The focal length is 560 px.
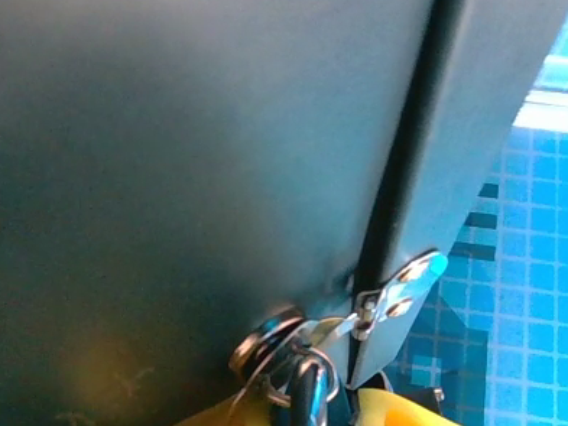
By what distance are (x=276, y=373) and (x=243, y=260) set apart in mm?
22

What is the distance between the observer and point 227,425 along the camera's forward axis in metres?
0.078

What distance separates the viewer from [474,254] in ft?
2.283

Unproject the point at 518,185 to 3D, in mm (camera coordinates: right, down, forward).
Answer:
(307, -36, 723)

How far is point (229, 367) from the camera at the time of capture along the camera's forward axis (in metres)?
0.082

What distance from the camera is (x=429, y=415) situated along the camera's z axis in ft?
0.262

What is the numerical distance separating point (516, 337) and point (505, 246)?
11.4 cm

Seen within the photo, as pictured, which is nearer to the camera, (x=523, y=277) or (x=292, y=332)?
(x=292, y=332)

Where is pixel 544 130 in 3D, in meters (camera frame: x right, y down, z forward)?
(0.353, -0.112, 0.748)

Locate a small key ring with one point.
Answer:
[268,344]

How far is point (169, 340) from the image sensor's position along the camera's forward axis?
0.215 feet

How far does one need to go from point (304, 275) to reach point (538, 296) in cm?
67.1

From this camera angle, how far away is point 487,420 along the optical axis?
24.50 inches

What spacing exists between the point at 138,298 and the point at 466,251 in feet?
2.256

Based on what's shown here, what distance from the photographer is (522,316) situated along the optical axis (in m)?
0.661

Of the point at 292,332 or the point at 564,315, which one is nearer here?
the point at 292,332

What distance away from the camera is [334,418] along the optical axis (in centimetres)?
7.4

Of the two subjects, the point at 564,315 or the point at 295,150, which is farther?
the point at 564,315
